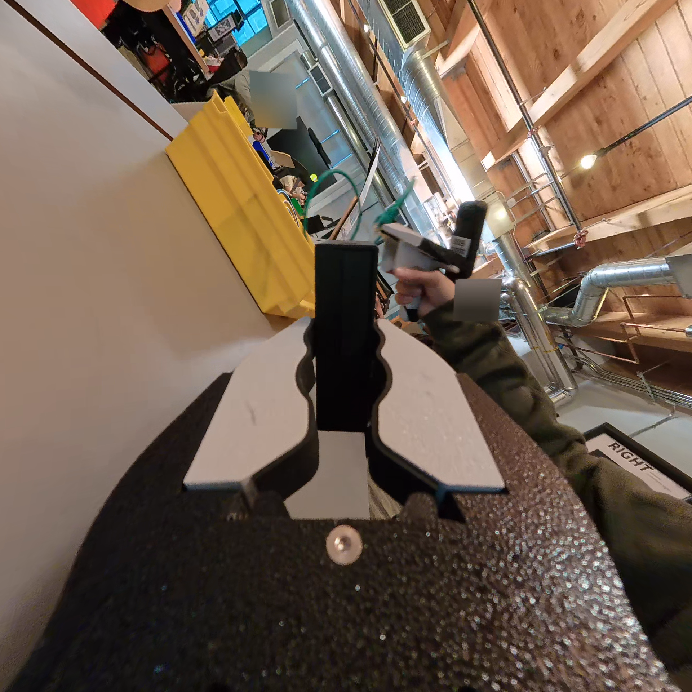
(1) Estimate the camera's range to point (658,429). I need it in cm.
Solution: 275.4 cm from the camera.
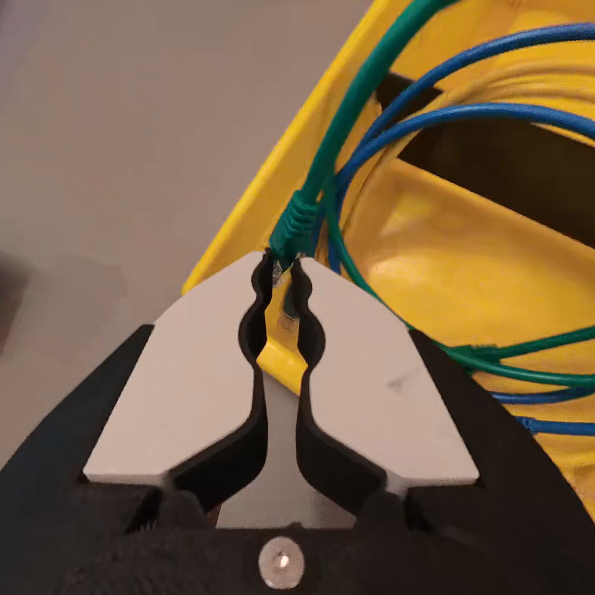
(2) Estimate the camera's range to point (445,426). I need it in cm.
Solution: 7.4 cm from the camera.
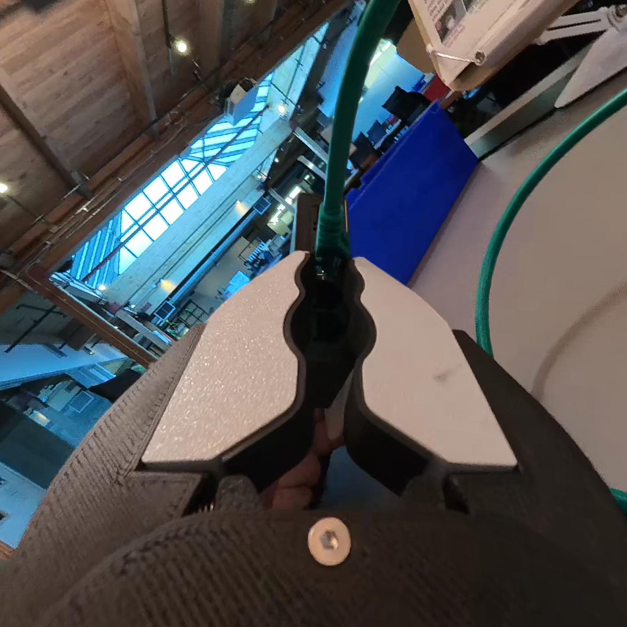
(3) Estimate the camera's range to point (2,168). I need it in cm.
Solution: 377.3 cm from the camera.
